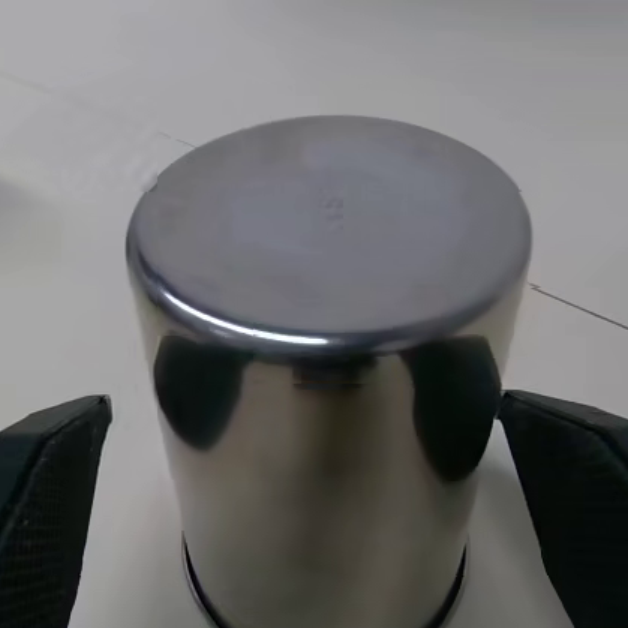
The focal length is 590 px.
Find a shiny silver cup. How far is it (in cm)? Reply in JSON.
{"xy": [328, 266], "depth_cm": 7.4}
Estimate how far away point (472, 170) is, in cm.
8.8
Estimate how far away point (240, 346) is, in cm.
6.7
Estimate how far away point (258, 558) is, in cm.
9.0
